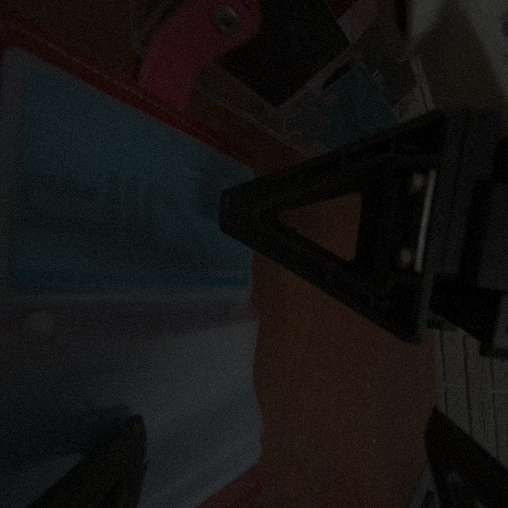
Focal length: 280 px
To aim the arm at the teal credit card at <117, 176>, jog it 0.059 m to the left and 0.069 m up.
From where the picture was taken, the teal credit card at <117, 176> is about 0.101 m away.
